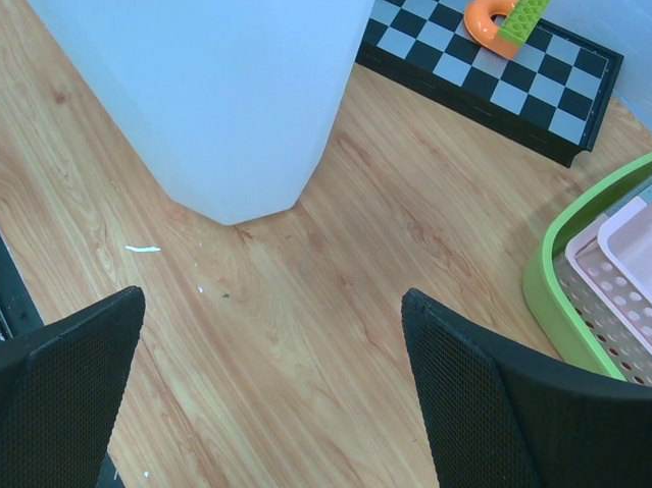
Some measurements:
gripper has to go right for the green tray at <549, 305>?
Yes

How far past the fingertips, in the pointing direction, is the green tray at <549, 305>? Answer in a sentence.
The green tray at <549, 305> lies ahead of the gripper tips, along the gripper axis, by 13.0cm.

